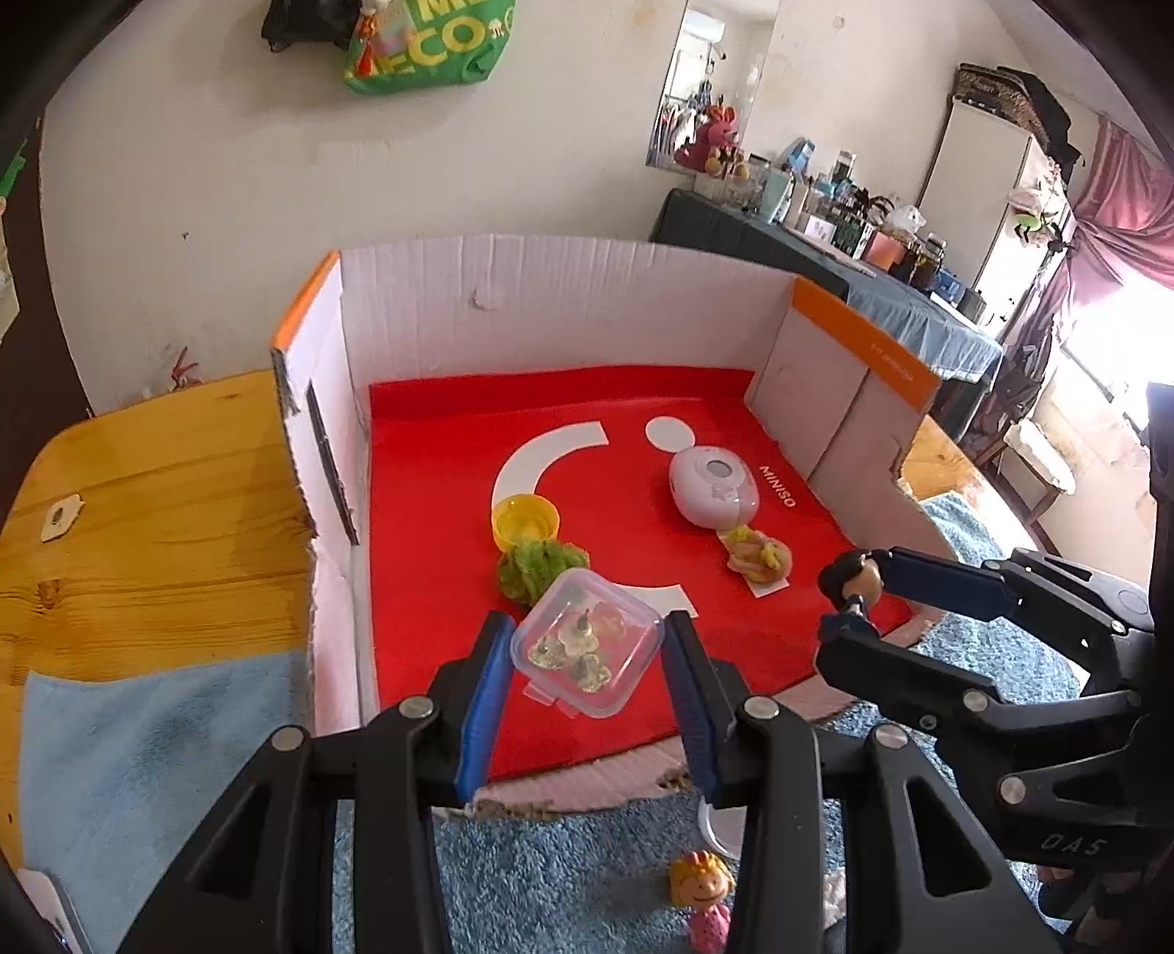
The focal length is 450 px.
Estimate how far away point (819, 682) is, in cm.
15.9
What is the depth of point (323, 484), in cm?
15.5
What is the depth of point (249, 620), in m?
0.16
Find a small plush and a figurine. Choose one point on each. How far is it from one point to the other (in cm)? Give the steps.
Small plush: pixel (527, 571), depth ≈ 16.4 cm
Figurine: pixel (698, 879), depth ≈ 10.7 cm
Difference across the image ≈ 11.4 cm
Depth difference = 16.4 − 10.7 = 5.7 cm
Total distance = √(difference across the image² + depth difference²) = √(11.4² + 5.7²) = 12.7 cm
